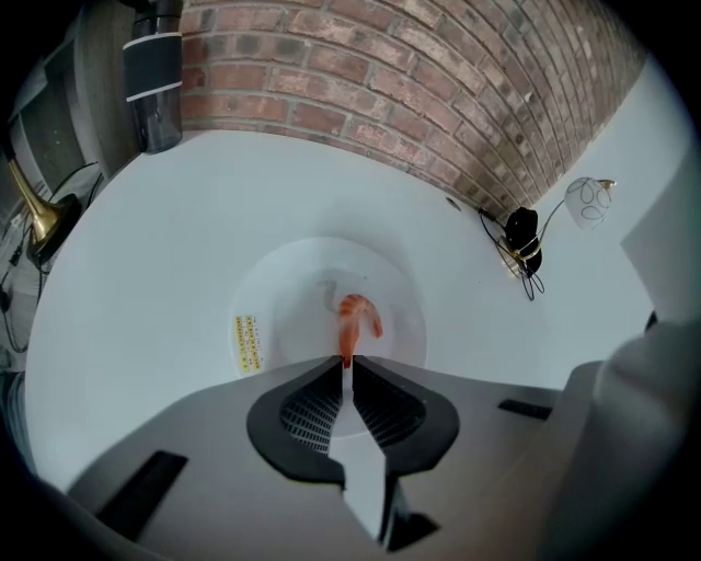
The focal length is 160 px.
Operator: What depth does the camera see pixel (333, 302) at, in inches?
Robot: Roughly 5 inches from the viewpoint.
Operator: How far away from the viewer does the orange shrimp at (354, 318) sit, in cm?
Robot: The camera is 13 centimeters from the orange shrimp at (354, 318).
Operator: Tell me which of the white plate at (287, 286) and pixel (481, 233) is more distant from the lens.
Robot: Pixel (481, 233) sits farther back.
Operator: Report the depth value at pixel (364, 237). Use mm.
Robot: Depth: 187 millimeters.
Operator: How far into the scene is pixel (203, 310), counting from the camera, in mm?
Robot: That's 93 millimeters.
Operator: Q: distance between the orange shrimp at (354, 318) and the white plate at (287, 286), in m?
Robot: 0.06 meters
